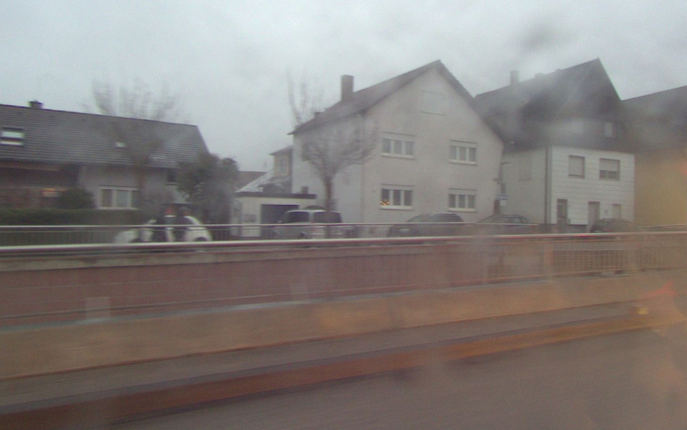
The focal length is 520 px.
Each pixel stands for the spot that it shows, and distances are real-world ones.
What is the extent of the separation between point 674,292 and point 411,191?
21.2 m

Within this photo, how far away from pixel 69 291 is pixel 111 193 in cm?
2144

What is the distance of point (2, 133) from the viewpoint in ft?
97.8

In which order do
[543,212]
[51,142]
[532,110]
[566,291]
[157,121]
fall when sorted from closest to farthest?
1. [566,291]
2. [157,121]
3. [51,142]
4. [543,212]
5. [532,110]

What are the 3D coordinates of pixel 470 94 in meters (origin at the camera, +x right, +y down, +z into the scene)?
(7.66, -6.95, 31.24)

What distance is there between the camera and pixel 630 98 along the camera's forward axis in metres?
50.0

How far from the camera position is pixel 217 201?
3099 centimetres

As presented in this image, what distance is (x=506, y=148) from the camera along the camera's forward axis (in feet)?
131

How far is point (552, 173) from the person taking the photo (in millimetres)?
36365

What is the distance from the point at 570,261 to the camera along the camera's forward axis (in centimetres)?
809

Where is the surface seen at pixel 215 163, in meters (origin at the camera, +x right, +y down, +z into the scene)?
(-7.49, -2.90, 30.69)

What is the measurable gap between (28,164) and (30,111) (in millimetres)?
5970

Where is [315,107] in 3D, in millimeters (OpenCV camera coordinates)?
(-866, -3218, 16158)

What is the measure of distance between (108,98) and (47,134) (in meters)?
20.4

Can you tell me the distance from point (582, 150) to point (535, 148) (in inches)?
141

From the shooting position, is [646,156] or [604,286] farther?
[646,156]

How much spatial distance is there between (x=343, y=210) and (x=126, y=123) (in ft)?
52.7

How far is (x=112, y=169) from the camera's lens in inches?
1247

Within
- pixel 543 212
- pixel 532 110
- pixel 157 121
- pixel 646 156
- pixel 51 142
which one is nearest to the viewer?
pixel 157 121

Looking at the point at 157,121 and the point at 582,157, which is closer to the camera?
the point at 157,121

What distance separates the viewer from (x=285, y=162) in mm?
38988

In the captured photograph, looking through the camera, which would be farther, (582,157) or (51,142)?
(582,157)

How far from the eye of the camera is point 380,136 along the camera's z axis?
2893 cm
